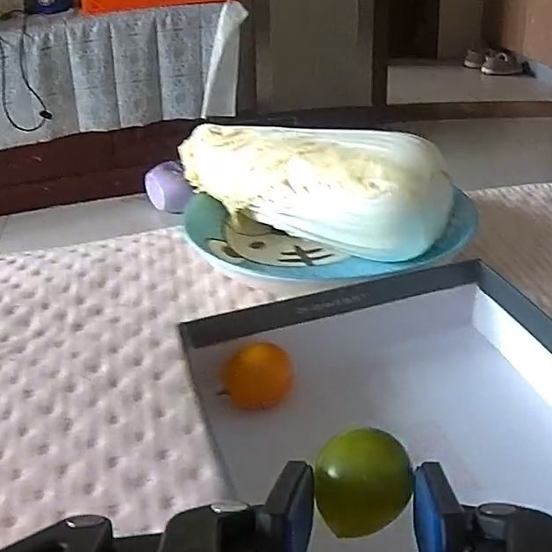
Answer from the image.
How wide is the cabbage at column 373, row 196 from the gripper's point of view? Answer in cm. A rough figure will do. 7 cm
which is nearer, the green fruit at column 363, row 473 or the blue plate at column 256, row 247 the green fruit
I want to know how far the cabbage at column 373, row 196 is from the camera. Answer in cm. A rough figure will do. 40 cm
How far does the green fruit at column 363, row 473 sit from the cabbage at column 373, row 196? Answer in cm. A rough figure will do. 27 cm
